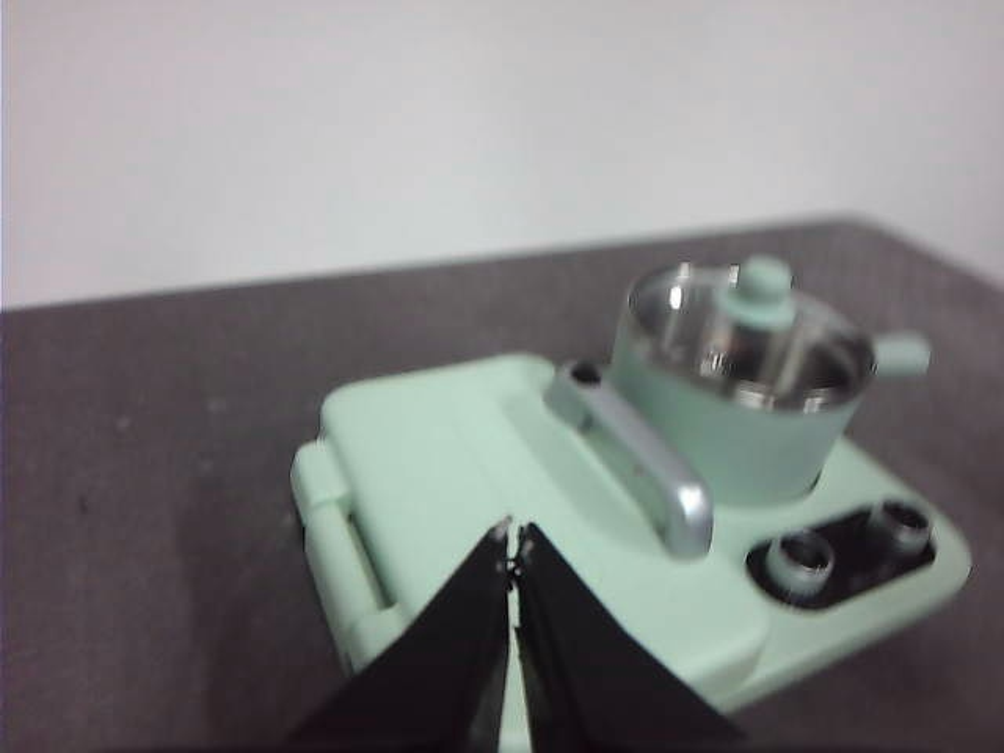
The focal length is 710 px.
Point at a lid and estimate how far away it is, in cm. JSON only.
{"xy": [733, 330], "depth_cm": 44.3}
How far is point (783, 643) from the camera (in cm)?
36.6
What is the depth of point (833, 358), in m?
0.46
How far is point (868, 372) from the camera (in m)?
0.43
